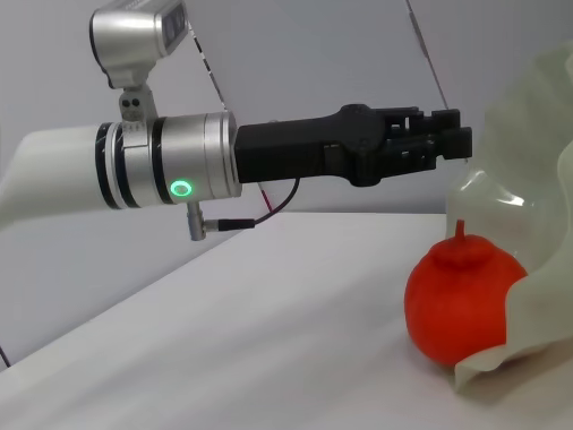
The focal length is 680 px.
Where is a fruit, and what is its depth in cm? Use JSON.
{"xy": [458, 285], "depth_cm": 42.6}
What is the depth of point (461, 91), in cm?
66.0
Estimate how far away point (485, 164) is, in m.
0.527
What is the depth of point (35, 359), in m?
0.803
